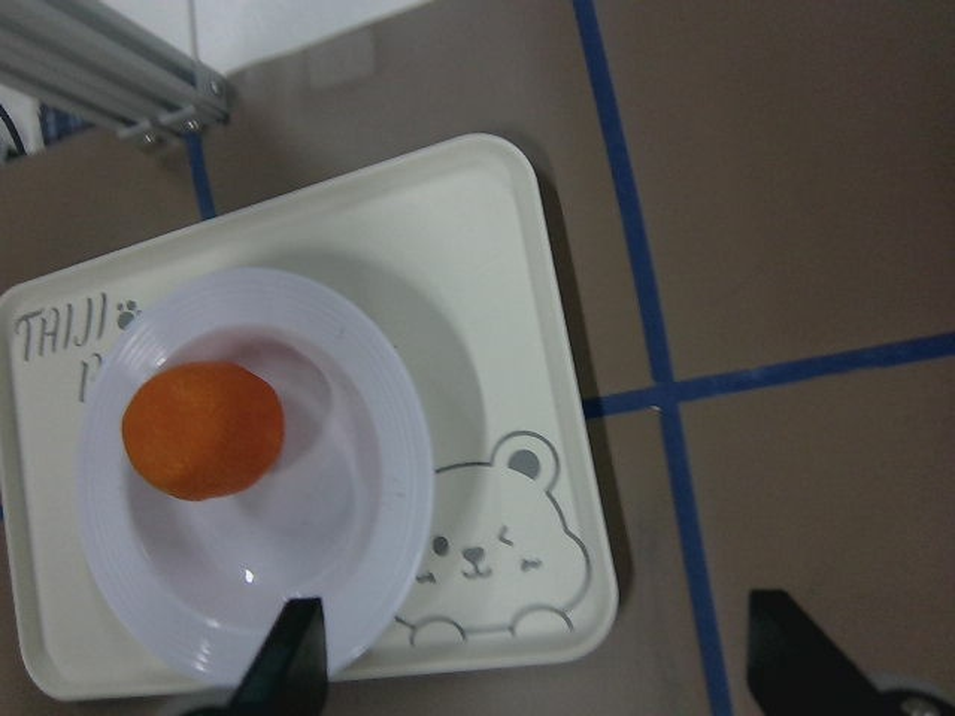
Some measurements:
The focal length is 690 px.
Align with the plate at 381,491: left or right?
Left.

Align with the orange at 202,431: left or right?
Left.

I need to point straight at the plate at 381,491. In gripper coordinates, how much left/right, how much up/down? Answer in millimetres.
Left: 64 millimetres / down: 34 millimetres.

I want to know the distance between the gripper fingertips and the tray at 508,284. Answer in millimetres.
216 millimetres.

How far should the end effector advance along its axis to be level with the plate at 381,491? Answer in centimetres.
19.8 centimetres.

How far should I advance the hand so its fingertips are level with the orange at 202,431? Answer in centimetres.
17.5 centimetres.

